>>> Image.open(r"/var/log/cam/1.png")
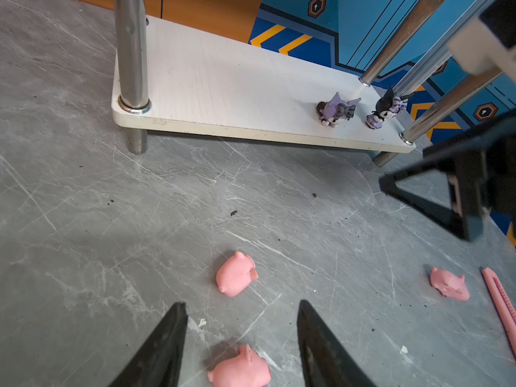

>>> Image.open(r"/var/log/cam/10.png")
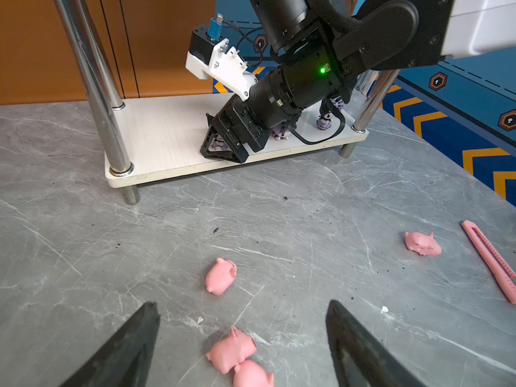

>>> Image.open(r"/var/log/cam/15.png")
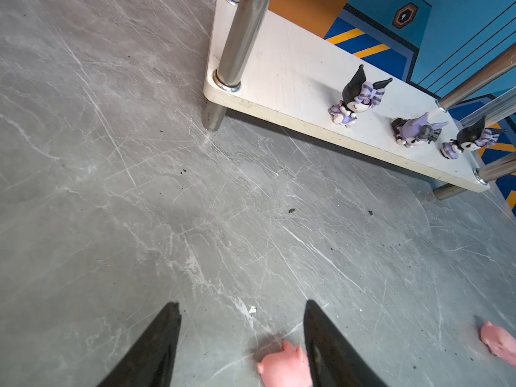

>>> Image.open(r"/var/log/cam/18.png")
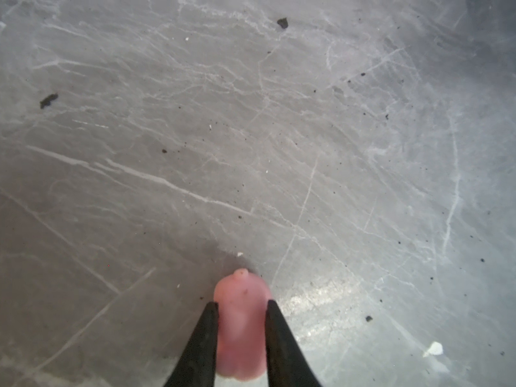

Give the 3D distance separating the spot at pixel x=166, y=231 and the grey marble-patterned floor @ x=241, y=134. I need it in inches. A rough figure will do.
~3 inches
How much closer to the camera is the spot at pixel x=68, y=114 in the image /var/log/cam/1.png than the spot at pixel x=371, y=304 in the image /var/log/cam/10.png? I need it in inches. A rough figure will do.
3 inches
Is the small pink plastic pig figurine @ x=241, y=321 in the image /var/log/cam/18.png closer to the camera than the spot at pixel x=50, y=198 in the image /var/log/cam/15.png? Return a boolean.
true
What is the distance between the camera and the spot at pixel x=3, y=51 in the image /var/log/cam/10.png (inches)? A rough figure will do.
~15 inches
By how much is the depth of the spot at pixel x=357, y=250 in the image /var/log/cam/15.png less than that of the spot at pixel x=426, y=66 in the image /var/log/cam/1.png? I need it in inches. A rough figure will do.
17 inches
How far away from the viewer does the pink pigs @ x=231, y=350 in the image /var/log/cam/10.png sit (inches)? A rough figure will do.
~9 inches
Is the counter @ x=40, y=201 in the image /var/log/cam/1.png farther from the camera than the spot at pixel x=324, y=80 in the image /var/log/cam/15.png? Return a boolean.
false
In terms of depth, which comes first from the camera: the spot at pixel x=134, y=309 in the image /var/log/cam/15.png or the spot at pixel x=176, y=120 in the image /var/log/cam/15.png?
the spot at pixel x=134, y=309 in the image /var/log/cam/15.png
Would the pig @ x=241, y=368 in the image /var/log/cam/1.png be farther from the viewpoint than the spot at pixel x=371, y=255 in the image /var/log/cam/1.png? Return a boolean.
false
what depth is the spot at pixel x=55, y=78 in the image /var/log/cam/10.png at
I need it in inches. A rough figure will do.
~18 inches
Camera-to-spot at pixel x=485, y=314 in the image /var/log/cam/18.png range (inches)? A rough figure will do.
~6 inches
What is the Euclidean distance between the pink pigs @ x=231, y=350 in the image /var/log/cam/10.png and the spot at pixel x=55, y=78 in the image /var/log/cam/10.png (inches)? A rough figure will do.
~24 inches
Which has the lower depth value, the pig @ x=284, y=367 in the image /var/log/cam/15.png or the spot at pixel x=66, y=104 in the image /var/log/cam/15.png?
the pig @ x=284, y=367 in the image /var/log/cam/15.png
